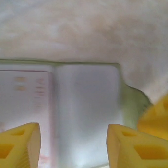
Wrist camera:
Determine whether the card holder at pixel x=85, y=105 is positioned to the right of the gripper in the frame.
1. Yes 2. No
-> 1
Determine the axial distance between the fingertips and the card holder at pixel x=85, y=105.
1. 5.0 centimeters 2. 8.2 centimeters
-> 2
